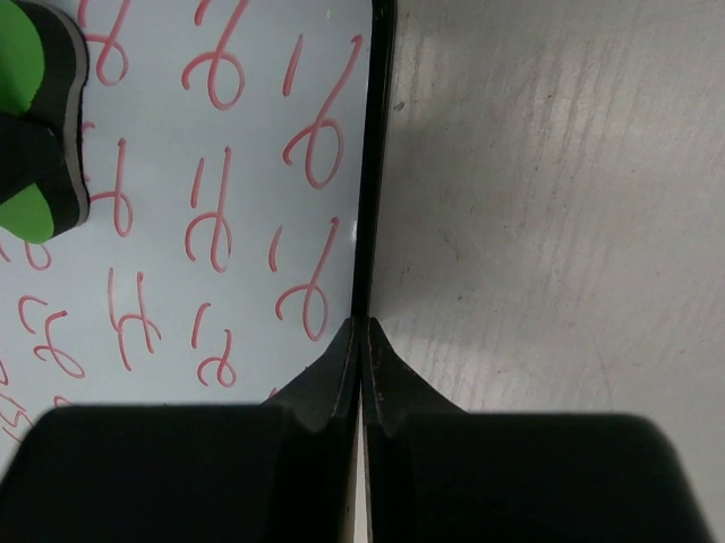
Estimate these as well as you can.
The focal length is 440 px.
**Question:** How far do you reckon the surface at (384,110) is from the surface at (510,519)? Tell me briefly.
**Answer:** Roughly 4.3 inches in a straight line.

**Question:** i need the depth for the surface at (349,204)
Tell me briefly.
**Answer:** 5.3 inches from the camera.

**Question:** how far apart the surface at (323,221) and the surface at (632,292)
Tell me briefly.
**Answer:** Somewhere around 3.7 inches.

